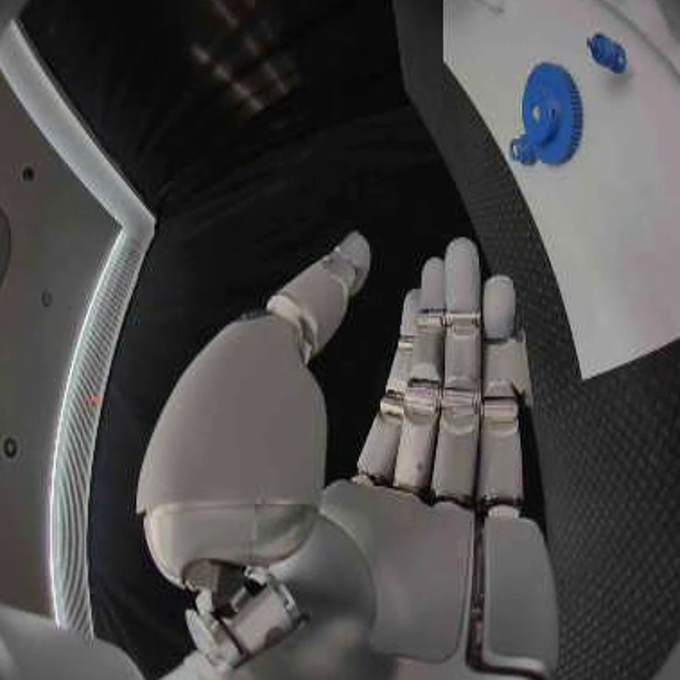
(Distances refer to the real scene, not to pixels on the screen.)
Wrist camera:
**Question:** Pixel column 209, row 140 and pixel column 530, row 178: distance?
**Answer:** around 151.8 centimetres

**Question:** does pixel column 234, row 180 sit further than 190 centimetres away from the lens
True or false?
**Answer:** false

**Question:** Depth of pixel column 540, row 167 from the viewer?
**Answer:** around 14.0 centimetres

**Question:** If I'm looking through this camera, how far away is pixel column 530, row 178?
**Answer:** around 15.9 centimetres

